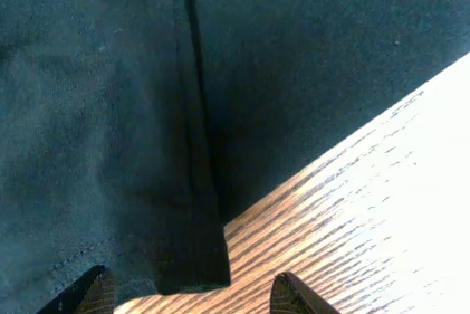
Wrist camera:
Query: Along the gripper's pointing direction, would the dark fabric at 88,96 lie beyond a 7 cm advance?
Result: no
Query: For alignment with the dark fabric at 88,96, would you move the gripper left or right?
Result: left
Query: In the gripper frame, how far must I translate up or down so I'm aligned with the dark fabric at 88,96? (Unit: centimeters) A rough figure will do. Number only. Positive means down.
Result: -4
